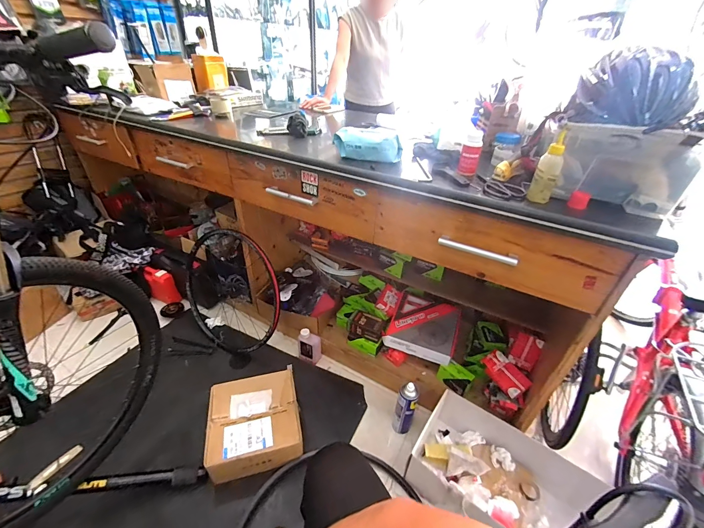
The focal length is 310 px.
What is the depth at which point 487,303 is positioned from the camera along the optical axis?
1.13 meters

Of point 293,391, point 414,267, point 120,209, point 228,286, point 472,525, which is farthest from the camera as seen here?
point 120,209

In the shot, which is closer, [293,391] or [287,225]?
[293,391]

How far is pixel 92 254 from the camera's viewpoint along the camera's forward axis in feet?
5.29

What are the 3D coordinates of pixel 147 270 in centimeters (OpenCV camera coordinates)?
(-102.9, 3.5, 155.7)

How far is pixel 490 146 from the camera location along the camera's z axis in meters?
0.94

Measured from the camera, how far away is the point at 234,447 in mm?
925

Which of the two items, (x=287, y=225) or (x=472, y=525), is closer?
(x=472, y=525)

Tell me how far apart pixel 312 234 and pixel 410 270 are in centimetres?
49.4

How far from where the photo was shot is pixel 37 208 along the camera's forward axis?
1.52 m

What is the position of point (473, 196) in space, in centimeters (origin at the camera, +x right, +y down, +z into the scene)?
(27.6, -15.5, 70.5)

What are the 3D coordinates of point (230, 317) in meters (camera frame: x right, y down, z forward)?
(-0.536, 0.234, 1.361)

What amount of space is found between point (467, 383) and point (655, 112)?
0.90 m

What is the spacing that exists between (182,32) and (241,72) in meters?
0.77

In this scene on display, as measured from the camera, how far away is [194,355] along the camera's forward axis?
4.381 ft

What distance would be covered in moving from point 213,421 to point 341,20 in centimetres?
195.6

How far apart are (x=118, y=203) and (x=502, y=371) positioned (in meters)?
2.09

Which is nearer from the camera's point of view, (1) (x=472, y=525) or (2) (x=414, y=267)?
(1) (x=472, y=525)

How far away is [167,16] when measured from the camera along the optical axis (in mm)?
1885

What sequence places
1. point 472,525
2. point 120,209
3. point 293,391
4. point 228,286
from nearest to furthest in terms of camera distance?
point 472,525, point 293,391, point 228,286, point 120,209

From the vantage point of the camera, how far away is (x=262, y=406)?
1.05 meters

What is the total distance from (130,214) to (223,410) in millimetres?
1318

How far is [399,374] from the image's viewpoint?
120.5cm
